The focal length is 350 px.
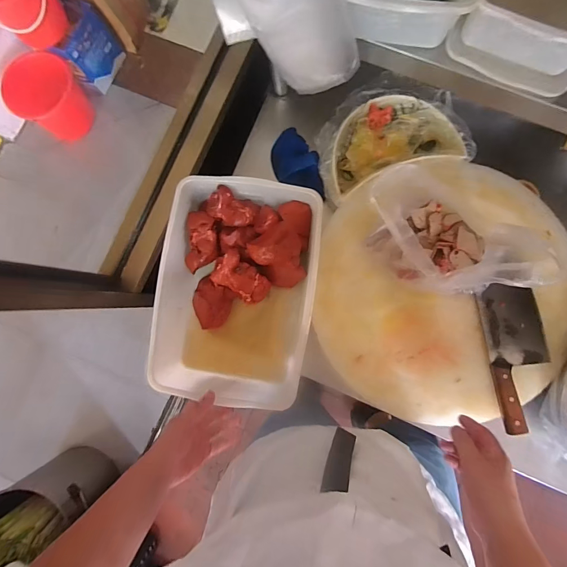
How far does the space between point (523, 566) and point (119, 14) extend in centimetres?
198.8

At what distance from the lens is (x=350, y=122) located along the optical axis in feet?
2.142

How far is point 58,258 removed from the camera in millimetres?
1512

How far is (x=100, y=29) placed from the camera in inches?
56.29

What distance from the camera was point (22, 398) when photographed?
1.684 meters

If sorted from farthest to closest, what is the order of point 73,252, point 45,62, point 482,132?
1. point 73,252
2. point 45,62
3. point 482,132

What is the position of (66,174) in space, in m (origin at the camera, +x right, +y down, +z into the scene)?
(-0.945, -0.476, 1.510)

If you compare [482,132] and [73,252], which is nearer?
[482,132]

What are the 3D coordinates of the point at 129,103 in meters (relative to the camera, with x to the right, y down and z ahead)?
(-0.682, -0.800, 1.537)

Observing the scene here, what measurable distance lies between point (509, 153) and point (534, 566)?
25.50 inches

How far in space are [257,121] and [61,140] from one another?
119.2 cm

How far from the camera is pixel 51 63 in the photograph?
1319mm

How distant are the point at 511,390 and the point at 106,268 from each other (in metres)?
0.721

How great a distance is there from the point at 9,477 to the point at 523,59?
2.310 m

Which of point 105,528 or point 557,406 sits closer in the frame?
point 105,528

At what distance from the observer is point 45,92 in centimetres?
134.2

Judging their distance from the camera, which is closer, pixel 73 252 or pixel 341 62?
pixel 341 62

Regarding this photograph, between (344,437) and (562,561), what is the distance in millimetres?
1430

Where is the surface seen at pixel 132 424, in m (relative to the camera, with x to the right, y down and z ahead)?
(-0.714, 0.663, 1.633)

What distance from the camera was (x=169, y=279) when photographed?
629mm

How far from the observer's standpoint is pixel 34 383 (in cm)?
169.0

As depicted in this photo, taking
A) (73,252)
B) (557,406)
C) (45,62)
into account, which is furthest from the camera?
(73,252)

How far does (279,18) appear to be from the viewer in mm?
413
